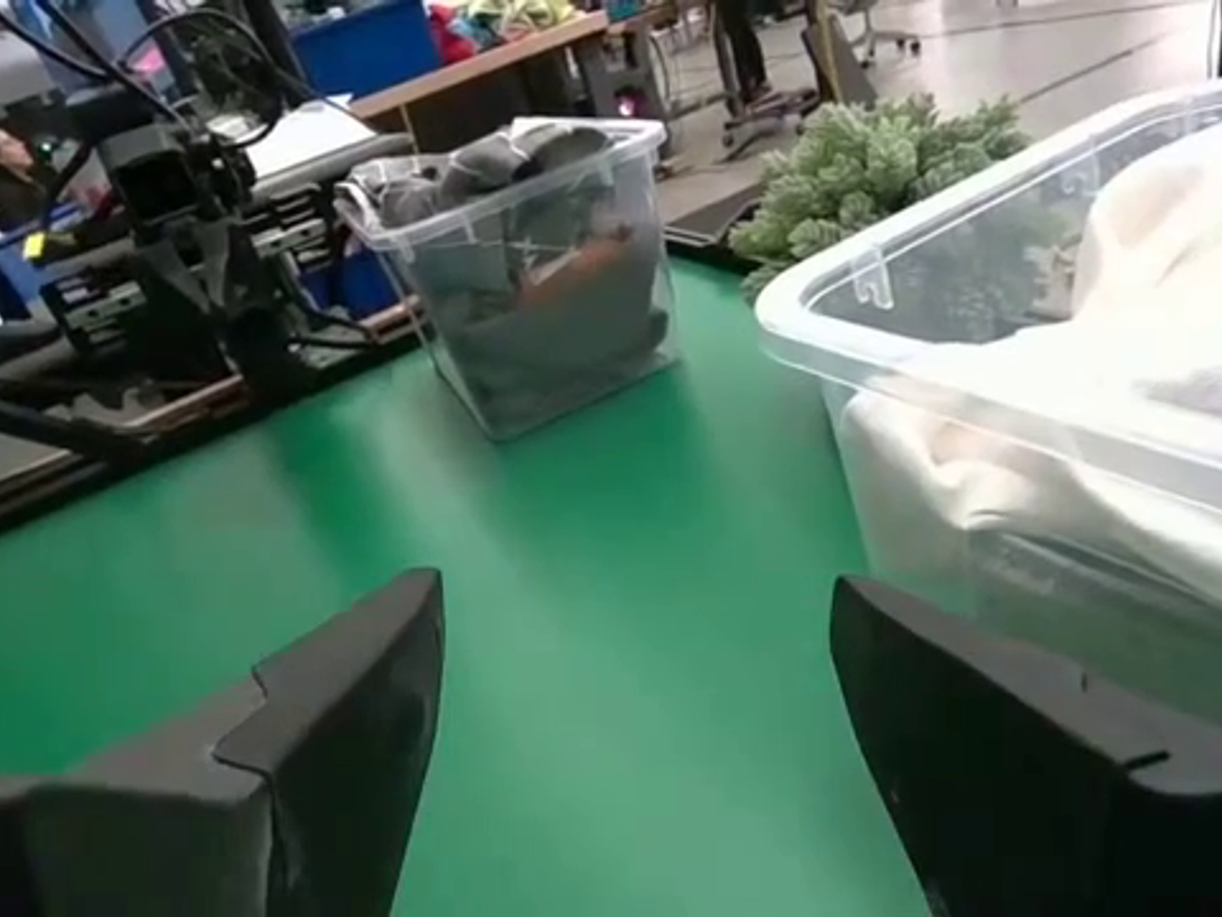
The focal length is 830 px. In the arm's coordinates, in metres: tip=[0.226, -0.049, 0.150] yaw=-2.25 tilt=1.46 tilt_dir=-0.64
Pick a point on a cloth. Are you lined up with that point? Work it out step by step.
Cloth: pixel (1202, 360)
Where the gripper would land if lowered straight down: below the image
Offset right in the image ~ 0.103 m
Offset up in the image ~ 0.049 m
Image right, in the arm's axes = (cos(yaw), sin(yaw)) = (cos(-2.25), sin(-2.25)) = (-0.628, -0.778)
Image up, in the arm's axes = (-sin(yaw), cos(yaw)) = (0.778, -0.628)
Move = offset right * image right + offset up * image up = 0.103 * (-0.628, -0.778) + 0.049 * (0.778, -0.628) = (-0.027, -0.111) m
Target = tip + move = (0.226, -0.049) + (-0.027, -0.111) = (0.199, -0.160) m
Length of the move = sqrt((-0.027)**2 + (-0.111)**2) = 0.114 m
Lined up (within 0.02 m)? 0.114 >= 0.02, so no
